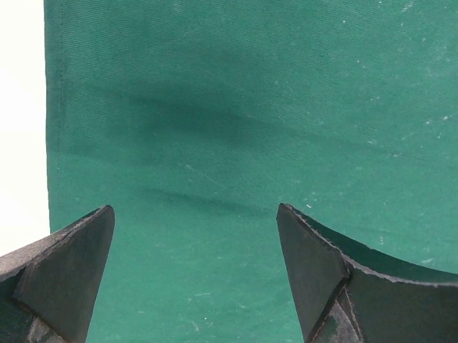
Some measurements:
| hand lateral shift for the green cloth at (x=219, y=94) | 1.2 cm right. |
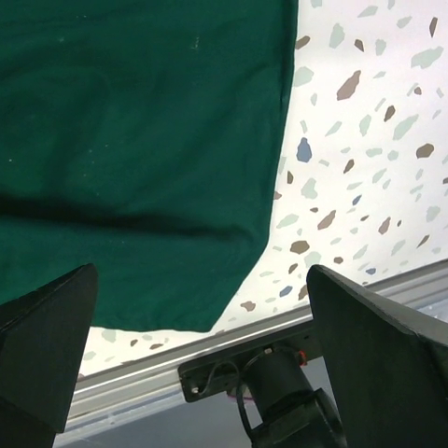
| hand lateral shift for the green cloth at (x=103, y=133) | 6.1 cm left. |
